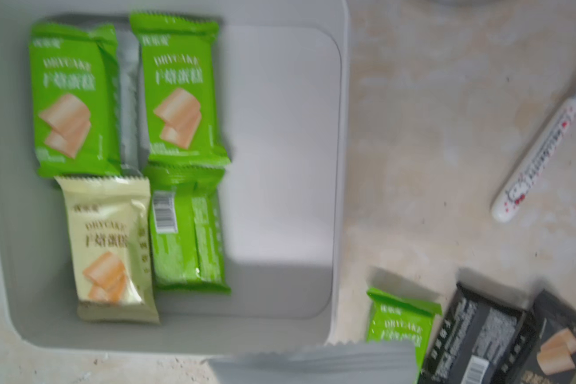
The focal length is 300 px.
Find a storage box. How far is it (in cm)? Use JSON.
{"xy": [278, 9], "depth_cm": 17.1}
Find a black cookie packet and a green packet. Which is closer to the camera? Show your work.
Black cookie packet: at (480, 327), depth ≈ 20.7 cm
Green packet: at (72, 55), depth ≈ 16.9 cm
Depths: 16.9 < 20.7
Answer: green packet
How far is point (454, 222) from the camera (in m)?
0.210
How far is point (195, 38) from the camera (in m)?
0.177
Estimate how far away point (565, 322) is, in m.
0.208
